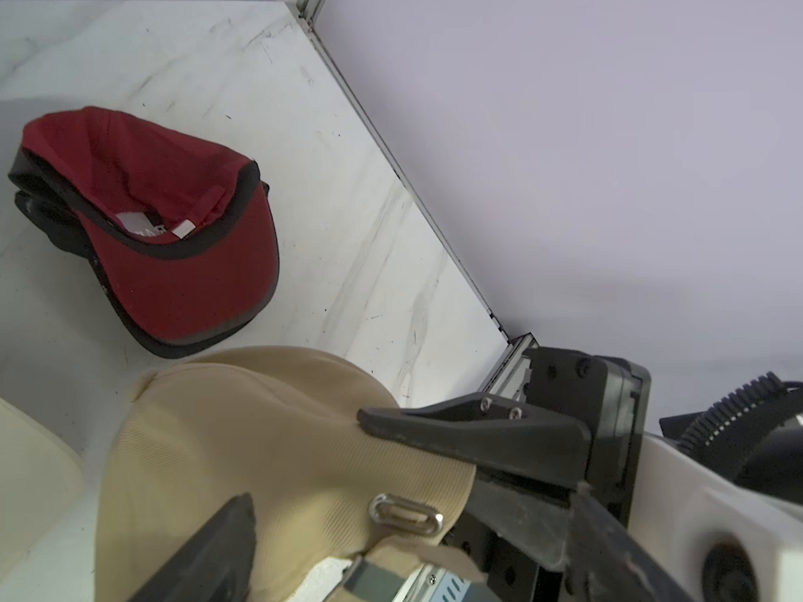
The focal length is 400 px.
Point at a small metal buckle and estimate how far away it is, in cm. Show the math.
Location: (395, 512)
Opposite edges: (369, 504), (442, 526)
Size in the image = √((442 − 369)² + (526 − 504)²) = 76 px
Physical size ≈ 2.5 cm
Distance = focal length × physical size / size in the image = 400 × 2.5 / 76 = 13.2 cm
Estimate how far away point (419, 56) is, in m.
0.695
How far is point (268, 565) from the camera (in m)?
0.127
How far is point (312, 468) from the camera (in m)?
0.135
